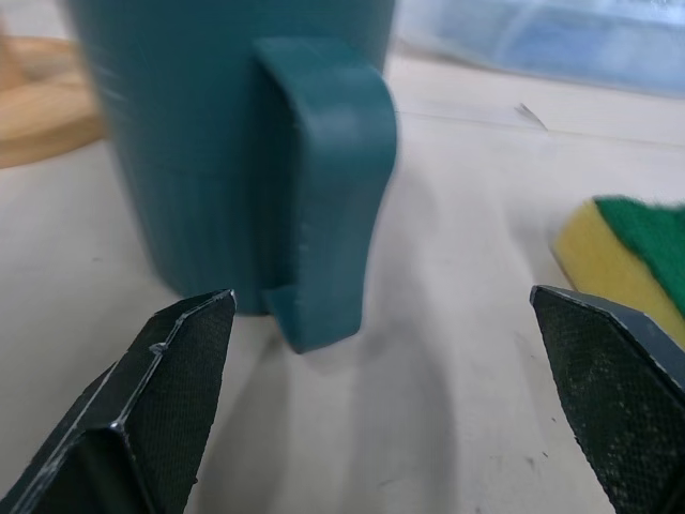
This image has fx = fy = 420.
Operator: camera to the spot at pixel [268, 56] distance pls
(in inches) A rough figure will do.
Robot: The spot at pixel [268, 56] sits about 3 in away.
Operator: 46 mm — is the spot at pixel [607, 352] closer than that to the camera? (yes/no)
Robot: No.
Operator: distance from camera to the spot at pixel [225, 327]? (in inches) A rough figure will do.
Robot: Estimated at 4 in.
